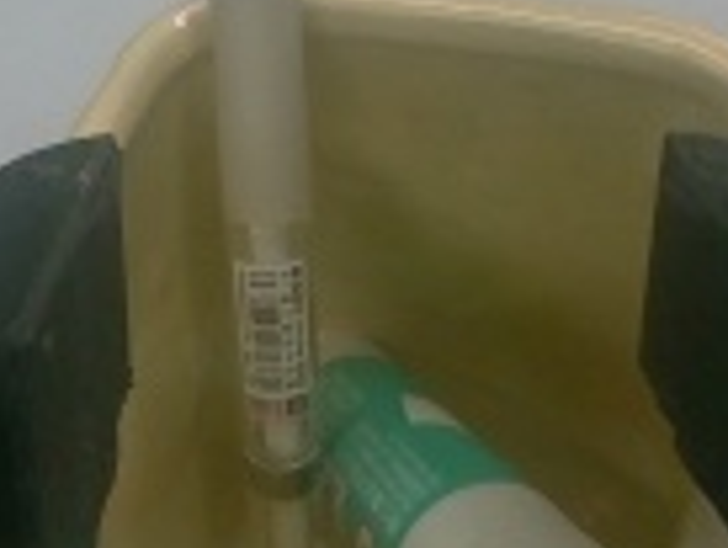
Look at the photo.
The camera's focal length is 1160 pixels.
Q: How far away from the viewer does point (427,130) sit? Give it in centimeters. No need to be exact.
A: 16 cm
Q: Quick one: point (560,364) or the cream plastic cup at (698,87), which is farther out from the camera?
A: point (560,364)
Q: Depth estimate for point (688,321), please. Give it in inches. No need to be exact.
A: 4 in
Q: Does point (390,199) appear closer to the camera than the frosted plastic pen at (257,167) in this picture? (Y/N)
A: N
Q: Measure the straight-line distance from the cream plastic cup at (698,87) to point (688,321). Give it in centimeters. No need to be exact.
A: 4 cm
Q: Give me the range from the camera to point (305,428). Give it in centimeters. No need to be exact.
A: 16 cm
